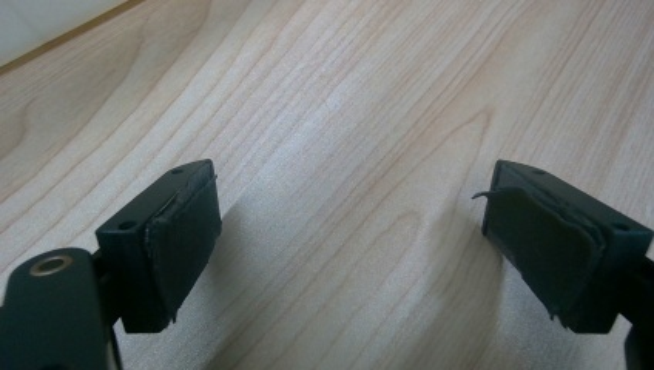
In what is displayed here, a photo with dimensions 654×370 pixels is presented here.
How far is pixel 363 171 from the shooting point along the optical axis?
109mm

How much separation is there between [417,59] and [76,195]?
0.419 ft

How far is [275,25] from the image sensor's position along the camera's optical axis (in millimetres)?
137

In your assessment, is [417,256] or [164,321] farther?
[417,256]

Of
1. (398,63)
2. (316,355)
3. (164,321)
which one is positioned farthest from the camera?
(398,63)

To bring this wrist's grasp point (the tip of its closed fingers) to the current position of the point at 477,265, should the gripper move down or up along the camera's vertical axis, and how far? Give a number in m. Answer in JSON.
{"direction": "down", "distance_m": 0.021}

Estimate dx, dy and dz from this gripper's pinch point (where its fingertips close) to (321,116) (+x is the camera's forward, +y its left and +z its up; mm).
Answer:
(6, 12, 26)

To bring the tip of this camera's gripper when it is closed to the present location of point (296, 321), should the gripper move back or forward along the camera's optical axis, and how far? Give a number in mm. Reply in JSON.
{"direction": "back", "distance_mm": 22}

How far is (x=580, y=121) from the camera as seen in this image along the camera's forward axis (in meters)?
0.117

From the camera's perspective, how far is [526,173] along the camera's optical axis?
0.243 ft

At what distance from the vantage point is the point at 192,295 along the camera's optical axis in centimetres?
9.3

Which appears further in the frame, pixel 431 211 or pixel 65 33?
pixel 65 33

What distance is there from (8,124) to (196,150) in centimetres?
6.9

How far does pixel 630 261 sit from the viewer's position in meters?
0.054

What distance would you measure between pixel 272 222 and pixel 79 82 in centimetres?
9.4

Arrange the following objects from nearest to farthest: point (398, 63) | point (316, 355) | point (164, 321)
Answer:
point (164, 321) → point (316, 355) → point (398, 63)

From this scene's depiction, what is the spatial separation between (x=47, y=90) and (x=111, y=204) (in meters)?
0.058

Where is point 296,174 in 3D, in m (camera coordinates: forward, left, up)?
(0.108, 0.010, 0.003)

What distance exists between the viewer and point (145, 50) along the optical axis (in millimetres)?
131

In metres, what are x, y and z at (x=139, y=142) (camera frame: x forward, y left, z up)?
(0.113, 0.064, 0.015)

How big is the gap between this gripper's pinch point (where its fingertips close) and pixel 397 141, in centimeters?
2.2

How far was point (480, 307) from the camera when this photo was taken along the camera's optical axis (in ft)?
0.300

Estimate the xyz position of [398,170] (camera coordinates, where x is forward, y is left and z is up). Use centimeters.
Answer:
(10.9, -2.3, 0.5)

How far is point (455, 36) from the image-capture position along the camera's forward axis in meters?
0.134

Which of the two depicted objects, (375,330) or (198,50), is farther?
(198,50)

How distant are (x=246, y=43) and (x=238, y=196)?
66 millimetres
